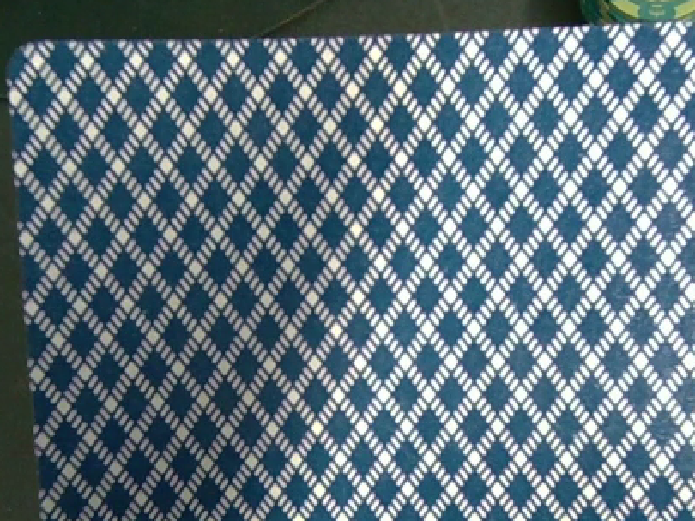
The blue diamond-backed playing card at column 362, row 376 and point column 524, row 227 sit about 0.020 m from each other.
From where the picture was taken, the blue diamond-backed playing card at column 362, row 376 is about 0.062 m away.
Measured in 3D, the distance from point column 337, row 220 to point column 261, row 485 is 0.026 m.
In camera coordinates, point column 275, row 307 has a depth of 0.061 m.
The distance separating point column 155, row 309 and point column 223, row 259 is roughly 0.008 m.
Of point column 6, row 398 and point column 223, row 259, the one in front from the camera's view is point column 223, row 259.
